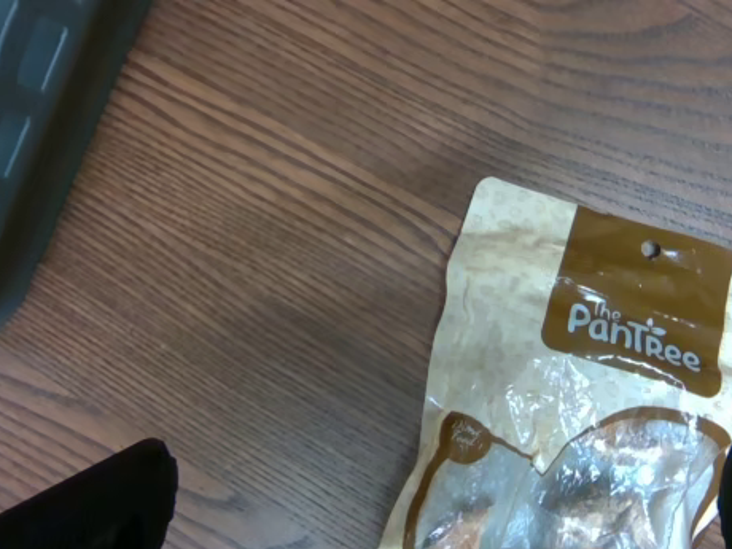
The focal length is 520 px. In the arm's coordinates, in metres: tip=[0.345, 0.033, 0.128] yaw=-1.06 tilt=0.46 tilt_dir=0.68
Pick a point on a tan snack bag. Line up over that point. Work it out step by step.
Tan snack bag: pixel (634, 342)
Where the gripper would land: (460, 369)
Offset right in the picture ≈ 0.066 m
Offset up in the picture ≈ 0.012 m
Picture right, in the arm's axes = (cos(yaw), sin(yaw)) = (cos(-1.06), sin(-1.06)) = (0.489, -0.872)
Picture up, in the arm's axes = (-sin(yaw), cos(yaw)) = (0.872, 0.489)
Move = offset right · picture right + offset up · picture up = 0.066 · (0.489, -0.872) + 0.012 · (0.872, 0.489) = (0.043, -0.052) m
New position = tip + move = (0.345, 0.033) + (0.043, -0.052) = (0.388, -0.019) m
Length of the move = √(0.043² + (-0.052)²) = 0.067 m
Lined up already (within 0.02 m)? 0.067 ≥ 0.02, so no
